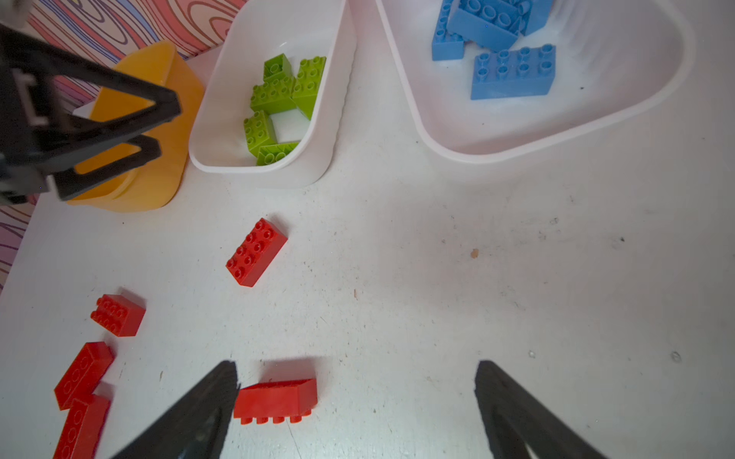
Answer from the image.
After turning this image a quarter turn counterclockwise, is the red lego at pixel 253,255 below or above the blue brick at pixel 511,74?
below
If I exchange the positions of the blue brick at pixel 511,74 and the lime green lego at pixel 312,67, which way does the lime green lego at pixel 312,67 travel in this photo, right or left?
right
